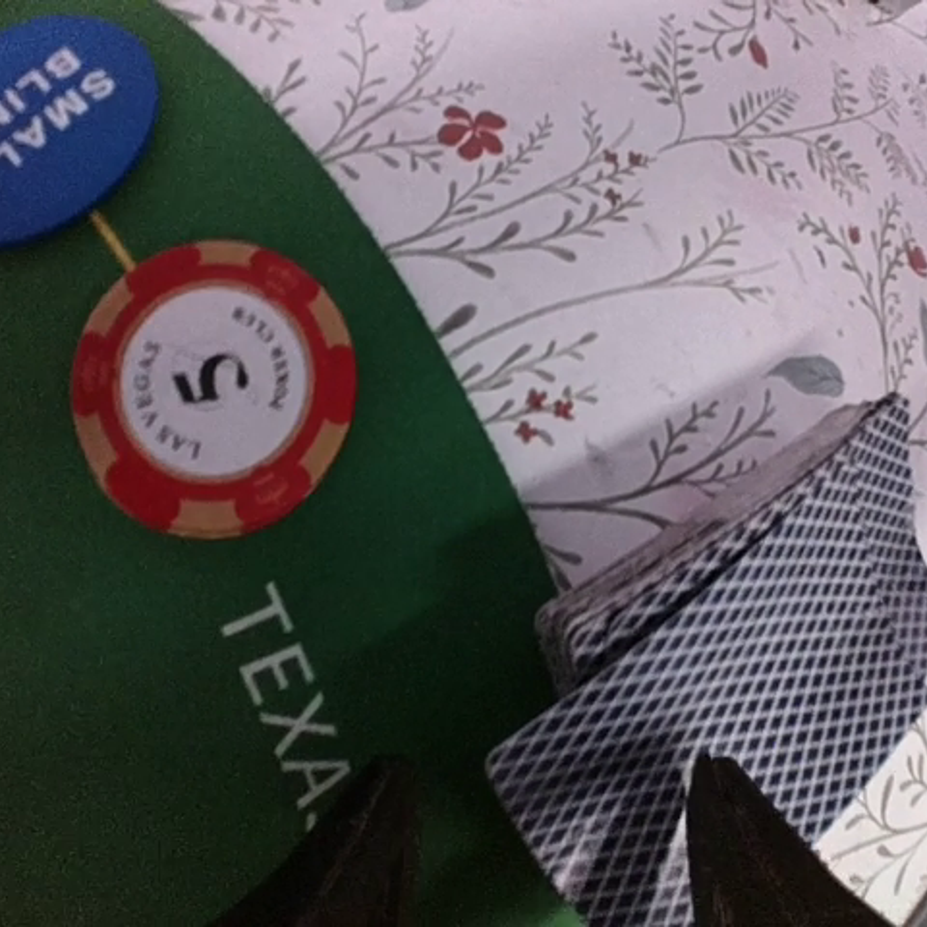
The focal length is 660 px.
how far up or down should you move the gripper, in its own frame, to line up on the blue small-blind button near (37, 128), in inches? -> Up 4.0 inches
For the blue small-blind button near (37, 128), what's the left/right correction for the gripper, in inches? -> Left 3.3 inches
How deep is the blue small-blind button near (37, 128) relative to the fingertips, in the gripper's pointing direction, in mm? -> 29 millimeters
